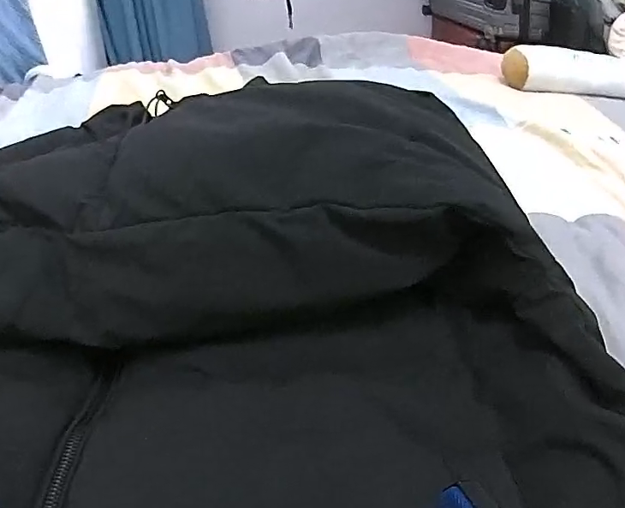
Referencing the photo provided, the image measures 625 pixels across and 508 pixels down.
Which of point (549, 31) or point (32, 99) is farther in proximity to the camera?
point (549, 31)

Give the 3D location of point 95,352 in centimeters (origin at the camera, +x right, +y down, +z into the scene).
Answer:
(-11.7, 5.2, 26.4)

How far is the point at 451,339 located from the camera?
256mm

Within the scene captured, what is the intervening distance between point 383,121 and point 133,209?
14.2cm

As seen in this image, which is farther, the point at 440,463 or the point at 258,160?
the point at 258,160

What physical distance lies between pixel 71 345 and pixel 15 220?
0.09 m

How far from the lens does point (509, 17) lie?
160.0 cm

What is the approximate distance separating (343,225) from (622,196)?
400 mm

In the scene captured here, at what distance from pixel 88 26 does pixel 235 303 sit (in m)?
1.84

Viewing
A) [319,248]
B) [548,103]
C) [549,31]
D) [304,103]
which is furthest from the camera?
[549,31]

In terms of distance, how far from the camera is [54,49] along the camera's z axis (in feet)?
4.39

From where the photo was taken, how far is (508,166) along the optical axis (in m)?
0.50

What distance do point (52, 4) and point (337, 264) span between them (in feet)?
4.99

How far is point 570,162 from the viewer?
1.727 feet

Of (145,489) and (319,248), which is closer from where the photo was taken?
(145,489)

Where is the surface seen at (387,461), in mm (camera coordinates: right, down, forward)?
(33, 82, 200)

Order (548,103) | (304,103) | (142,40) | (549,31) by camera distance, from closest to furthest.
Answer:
(304,103)
(548,103)
(549,31)
(142,40)

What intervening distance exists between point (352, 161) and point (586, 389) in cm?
15.5

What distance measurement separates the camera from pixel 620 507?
16.9cm

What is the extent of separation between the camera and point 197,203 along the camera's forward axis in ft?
0.85

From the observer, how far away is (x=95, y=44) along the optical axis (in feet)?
5.76

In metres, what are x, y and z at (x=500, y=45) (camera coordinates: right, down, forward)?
(0.683, -0.739, 1.674)

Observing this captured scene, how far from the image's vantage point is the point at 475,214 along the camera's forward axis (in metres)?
0.24
